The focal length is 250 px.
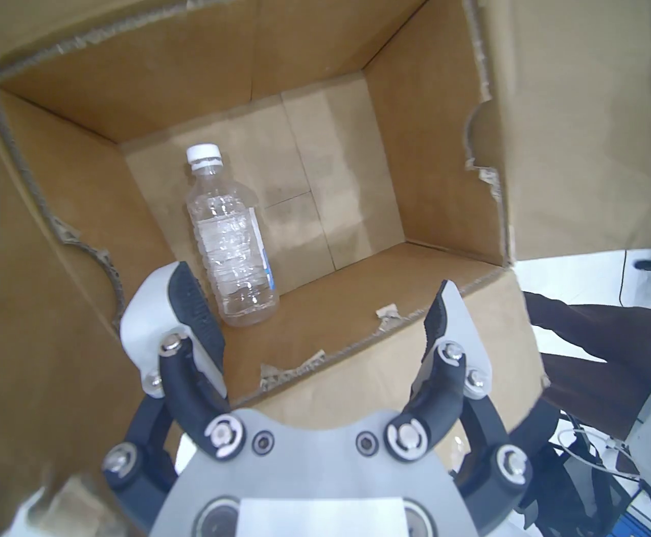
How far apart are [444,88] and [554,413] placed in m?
1.75

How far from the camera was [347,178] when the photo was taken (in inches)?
12.18

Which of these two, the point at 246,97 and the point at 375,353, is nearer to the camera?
the point at 375,353

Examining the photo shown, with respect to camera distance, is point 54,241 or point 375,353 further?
point 375,353

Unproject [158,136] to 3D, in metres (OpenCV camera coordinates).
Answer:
(-0.175, -0.139, 0.242)

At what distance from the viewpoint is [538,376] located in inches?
8.62

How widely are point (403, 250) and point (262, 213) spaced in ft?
0.61

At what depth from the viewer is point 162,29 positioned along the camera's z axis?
0.12 metres

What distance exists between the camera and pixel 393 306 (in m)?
0.21

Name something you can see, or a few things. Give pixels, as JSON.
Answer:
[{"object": "clear water bottle", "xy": [231, 238]}]

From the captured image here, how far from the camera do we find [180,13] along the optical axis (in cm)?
11.4

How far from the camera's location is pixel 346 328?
213 mm

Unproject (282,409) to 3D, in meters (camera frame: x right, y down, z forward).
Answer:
(-0.031, 0.103, 0.173)

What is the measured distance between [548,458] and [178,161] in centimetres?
193.2

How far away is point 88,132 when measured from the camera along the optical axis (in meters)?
0.18

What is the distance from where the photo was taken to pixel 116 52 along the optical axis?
0.12 meters

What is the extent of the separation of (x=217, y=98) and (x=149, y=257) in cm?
16.2
